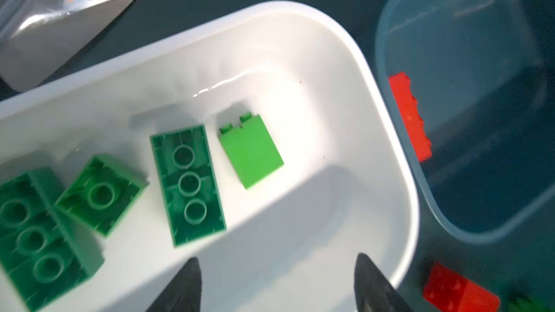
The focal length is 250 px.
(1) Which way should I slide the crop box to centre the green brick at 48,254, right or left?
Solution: left
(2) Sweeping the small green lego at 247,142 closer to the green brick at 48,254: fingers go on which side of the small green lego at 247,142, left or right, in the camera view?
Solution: right
